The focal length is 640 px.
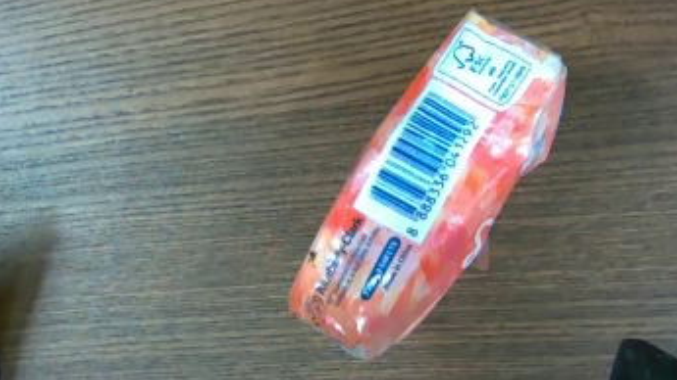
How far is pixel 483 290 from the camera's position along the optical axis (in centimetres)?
18.1

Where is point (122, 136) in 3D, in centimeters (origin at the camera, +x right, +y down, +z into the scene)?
(-6.7, -1.7, 19.4)

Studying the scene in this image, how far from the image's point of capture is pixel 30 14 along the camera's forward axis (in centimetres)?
19.8

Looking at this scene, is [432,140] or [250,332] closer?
[432,140]

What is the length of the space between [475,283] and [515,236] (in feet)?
0.06

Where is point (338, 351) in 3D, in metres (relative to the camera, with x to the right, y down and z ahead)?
(0.000, 0.046, 0.186)

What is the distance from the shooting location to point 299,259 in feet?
0.61

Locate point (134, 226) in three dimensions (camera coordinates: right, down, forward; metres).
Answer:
(-0.063, 0.011, 0.194)

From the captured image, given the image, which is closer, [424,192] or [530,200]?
[424,192]

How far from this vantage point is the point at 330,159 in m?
0.19

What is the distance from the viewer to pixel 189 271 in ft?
0.63

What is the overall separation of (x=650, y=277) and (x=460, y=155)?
3.21 inches

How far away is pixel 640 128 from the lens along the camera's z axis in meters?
0.18

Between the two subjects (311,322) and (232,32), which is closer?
(311,322)

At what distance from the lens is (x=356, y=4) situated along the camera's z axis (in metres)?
0.18

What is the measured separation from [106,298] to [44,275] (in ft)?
0.07

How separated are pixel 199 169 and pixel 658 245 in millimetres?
130

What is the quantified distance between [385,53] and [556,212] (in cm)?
6.5

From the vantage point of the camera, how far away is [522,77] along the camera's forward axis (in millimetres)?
125

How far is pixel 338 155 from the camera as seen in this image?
0.19 meters

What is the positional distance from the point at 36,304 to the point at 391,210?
0.427 ft
